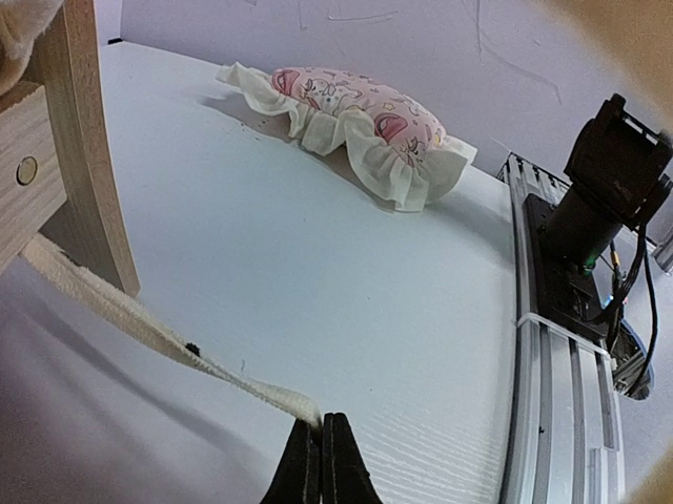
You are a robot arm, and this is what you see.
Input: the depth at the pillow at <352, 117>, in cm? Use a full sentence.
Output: The pillow at <352, 117> appears at a camera distance of 30.0 centimeters.
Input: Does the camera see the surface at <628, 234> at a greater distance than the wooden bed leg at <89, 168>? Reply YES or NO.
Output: YES
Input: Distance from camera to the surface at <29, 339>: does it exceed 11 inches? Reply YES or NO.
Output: NO
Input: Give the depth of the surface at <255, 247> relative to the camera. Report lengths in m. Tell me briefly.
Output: The surface at <255, 247> is at a depth of 0.228 meters.
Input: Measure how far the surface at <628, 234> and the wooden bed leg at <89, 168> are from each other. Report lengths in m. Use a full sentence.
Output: A straight line from the surface at <628, 234> to the wooden bed leg at <89, 168> would be 0.555 meters long.
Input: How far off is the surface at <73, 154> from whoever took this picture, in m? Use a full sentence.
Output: Measured from the camera, the surface at <73, 154> is 0.105 meters away.
